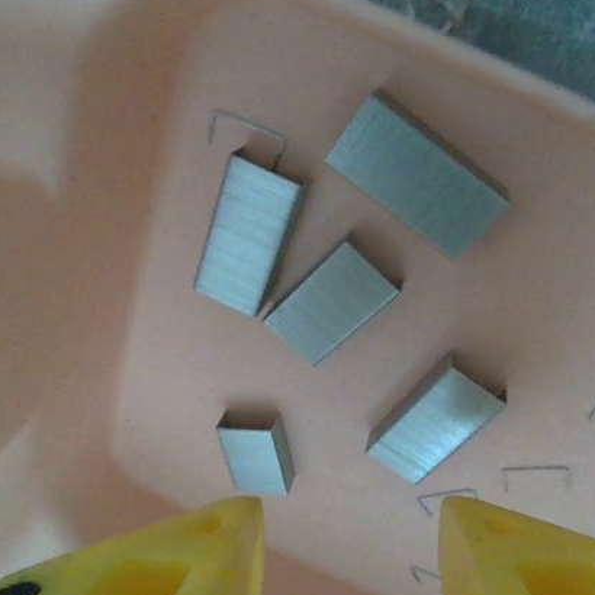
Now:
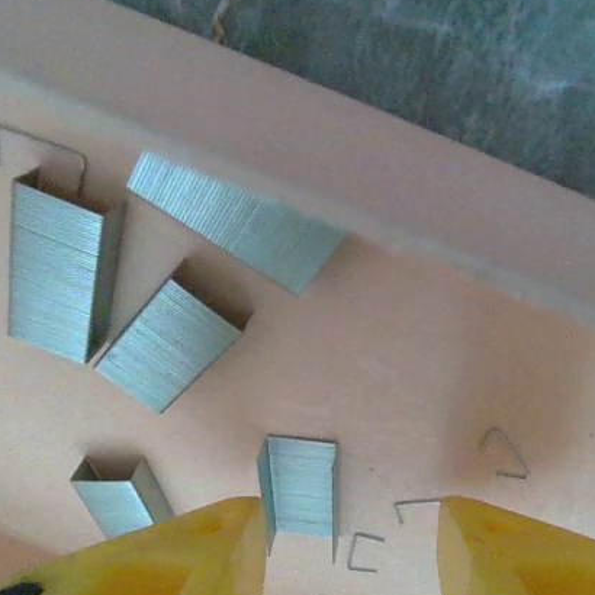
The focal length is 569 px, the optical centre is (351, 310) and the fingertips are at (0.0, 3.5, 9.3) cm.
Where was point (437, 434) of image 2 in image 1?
[552, 400]
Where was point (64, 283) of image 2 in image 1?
[252, 243]
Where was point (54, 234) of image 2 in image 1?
[252, 200]
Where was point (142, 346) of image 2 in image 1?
[309, 302]
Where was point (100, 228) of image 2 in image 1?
[294, 195]
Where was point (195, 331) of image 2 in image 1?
[357, 290]
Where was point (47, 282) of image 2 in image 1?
[237, 241]
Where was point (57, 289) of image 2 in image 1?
[244, 248]
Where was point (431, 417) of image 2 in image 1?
[548, 383]
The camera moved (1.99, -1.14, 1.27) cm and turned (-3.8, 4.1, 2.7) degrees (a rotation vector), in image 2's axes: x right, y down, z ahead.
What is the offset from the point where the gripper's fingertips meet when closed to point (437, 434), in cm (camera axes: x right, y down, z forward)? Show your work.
In image 1: (552, 400)
Lens distortion: small
Without the rotation = (552, 400) rotated by (3.8, -4.1, -2.7) degrees = (509, 352)
Parallax in y = 352 − 434 = -82 px
Pixels from centre = 352 − 310 = 42 px
Depth = (focal length × move down − pixels from centre × move ahead) / parallax = (569 × (-1.14) − 42 × 1.27) / (-82) = (-648.66 − 53.34) / (-82) = -702 / (-82) = 8.6 cm
Right of the camera = (x − centre x) × depth / focal length = (437 − 351) × 8.6 / 569 = 1.3 cm
Down from the camera = (y − centre y) × depth / focal length = (434 − 310) × 8.6 / 569 = 1.9 cm
Offset = (right, down, depth) − fingertips = (1.3, 1.9, 8.6) − (0.0, 3.5, 9.3) = (1.3, -1.6, -0.7) cm
Between the fingers? no
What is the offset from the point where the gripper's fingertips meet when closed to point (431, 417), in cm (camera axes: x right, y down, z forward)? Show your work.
In image 1: (548, 383)
Lens distortion: small
Without the rotation = (548, 383) rotated by (3.8, -4.1, -2.7) degrees = (505, 336)
Parallax in y = 336 − 417 = -81 px
Pixels from centre = 336 − 310 = 26 px
Depth = (focal length × move down − pixels from centre × move ahead) / parallax = (569 × (-1.14) − 26 × 1.27) / (-81) = (-648.66 − 33.02) / (-81) = -681.68 / (-81) = 8.4 cm
Right of the camera = (x − centre x) × depth / focal length = (431 − 351) × 8.4 / 569 = 1.2 cm
Down from the camera = (y − centre y) × depth / focal length = (417 − 310) × 8.4 / 569 = 1.6 cm
Offset = (right, down, depth) − fingertips = (1.2, 1.6, 8.4) − (0.0, 3.5, 9.3) = (1.2, -1.9, -0.9) cm
Between the fingers? no
